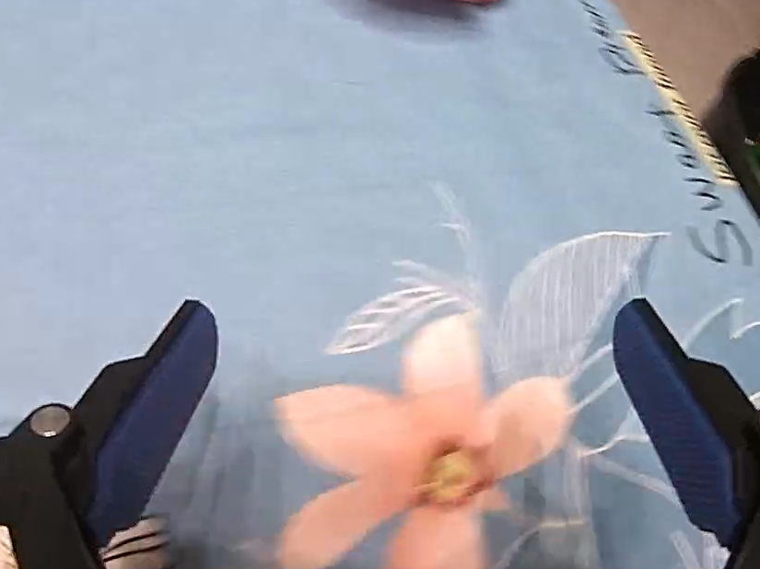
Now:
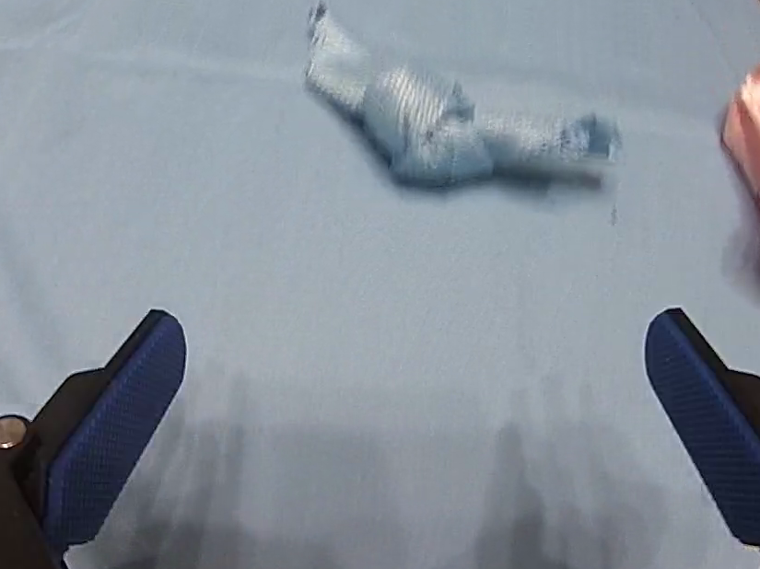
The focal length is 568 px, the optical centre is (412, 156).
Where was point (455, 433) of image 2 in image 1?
[50, 125]
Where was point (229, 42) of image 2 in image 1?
out of view
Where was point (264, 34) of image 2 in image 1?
out of view
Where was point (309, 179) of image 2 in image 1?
out of view
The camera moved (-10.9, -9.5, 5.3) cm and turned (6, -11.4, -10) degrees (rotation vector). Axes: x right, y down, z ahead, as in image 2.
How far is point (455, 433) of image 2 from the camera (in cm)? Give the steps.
In image 1: (50, 125)
Lens distortion: too large to triangulate
Depth ≈ 15.5 cm
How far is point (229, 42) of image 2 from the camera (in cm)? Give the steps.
In image 1: out of view, so can't triangulate
Depth ≈ 25.2 cm
